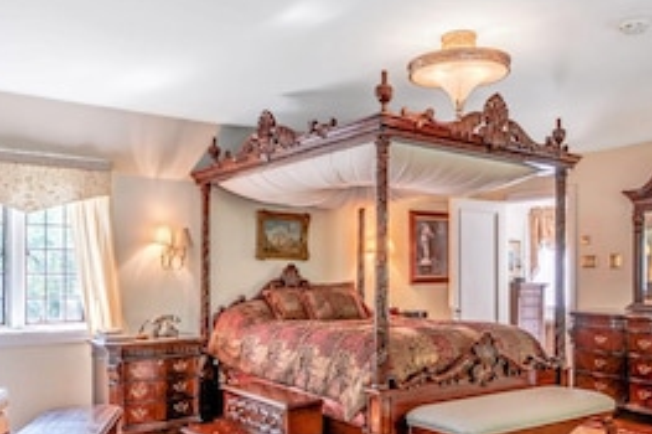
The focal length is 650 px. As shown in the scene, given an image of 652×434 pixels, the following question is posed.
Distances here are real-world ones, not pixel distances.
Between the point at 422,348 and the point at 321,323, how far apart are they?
4.10 feet

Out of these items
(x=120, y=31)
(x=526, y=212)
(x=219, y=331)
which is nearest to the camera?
(x=120, y=31)

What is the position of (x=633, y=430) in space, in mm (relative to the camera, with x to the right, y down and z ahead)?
(2415, 1694, 4998)

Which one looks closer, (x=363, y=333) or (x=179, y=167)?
(x=363, y=333)

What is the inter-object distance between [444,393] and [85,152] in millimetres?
3248

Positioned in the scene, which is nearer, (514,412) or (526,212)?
(514,412)

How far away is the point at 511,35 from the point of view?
11.1 feet

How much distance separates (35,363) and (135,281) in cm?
97

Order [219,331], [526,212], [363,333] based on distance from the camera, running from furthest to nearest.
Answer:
[526,212]
[219,331]
[363,333]

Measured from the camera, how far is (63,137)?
4897 mm

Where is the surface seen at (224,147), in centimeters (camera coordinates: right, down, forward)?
(-85, -55, 545)

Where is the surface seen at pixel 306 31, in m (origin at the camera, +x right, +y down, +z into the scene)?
(-0.10, -0.91, 3.32)

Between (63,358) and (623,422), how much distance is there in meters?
4.54

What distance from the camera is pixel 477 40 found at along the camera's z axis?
3.41 m

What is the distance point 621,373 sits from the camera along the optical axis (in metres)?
5.30

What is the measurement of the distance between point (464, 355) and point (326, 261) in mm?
2432

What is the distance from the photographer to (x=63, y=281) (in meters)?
5.13

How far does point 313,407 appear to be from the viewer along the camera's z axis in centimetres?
382

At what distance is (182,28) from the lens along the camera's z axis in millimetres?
3295

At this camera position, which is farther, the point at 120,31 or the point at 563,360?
the point at 563,360

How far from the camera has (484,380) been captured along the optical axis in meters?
4.07

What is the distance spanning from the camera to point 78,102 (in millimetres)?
4655

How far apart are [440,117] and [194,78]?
77.6 inches
